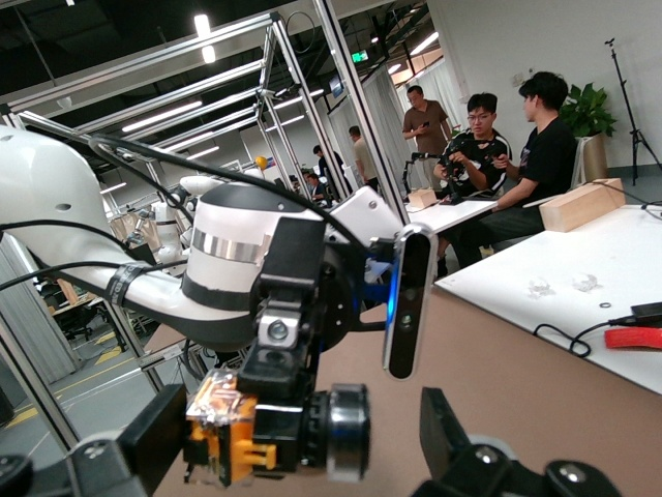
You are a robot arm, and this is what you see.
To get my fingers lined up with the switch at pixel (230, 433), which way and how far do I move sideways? Maybe 26mm left.
